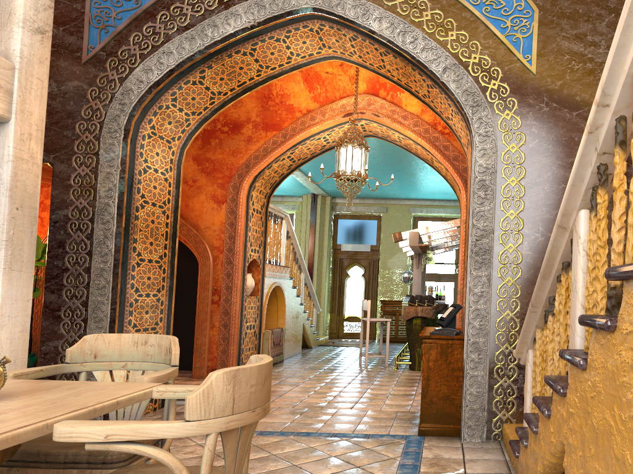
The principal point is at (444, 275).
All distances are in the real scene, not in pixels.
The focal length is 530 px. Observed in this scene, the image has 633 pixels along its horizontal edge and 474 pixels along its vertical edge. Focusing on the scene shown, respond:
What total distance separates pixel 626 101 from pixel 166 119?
552 cm

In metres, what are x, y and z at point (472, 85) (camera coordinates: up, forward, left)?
(1.93, 5.38, -0.26)

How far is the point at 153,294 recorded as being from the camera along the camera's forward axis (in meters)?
6.07

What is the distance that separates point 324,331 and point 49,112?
1118 cm

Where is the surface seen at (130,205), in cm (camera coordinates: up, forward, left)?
(73, 556, 331)

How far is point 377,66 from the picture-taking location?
6322mm

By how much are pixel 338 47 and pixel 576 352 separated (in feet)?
17.0

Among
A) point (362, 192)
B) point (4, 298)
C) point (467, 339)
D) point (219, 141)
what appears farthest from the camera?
point (362, 192)

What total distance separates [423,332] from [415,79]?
9.39ft

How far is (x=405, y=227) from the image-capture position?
16451 millimetres

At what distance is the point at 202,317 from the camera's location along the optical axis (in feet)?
28.1

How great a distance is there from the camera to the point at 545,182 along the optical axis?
543 cm

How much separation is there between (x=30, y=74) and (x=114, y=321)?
107 inches

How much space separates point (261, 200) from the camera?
30.8 feet

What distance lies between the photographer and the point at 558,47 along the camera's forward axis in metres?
5.48

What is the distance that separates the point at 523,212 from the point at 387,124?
414 centimetres

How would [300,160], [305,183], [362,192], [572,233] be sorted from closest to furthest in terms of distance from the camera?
[572,233], [300,160], [305,183], [362,192]

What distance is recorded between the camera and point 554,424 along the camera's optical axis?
293 centimetres

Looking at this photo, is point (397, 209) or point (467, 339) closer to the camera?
point (467, 339)

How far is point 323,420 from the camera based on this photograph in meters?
5.95

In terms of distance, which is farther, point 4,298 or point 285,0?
point 285,0

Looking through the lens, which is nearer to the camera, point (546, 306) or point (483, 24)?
point (546, 306)

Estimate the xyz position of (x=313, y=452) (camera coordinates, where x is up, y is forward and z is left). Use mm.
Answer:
(-1608, 4766, 1152)
